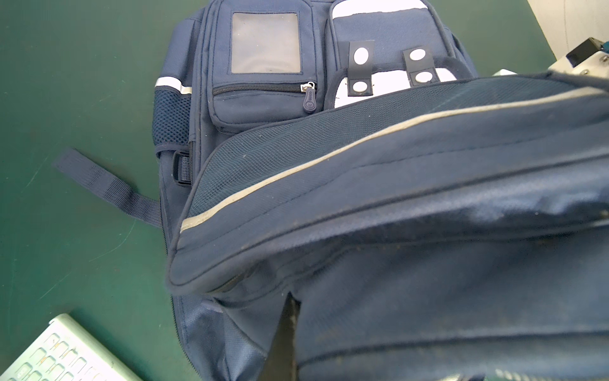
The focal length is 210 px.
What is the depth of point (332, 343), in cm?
6.4
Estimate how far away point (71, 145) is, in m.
0.236
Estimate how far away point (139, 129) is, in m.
0.253
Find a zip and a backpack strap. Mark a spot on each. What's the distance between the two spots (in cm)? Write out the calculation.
Zip: pixel (284, 88), depth: about 21.5 cm
Backpack strap: pixel (73, 164), depth: about 23.1 cm
Difference in the image plane: about 24.2 cm
Depth difference = 23.1 - 21.5 = 1.6 cm
Total distance = sqrt(difference in the image plane^2 + depth difference^2) = sqrt(24.2^2 + 1.6^2) = 24.3 cm
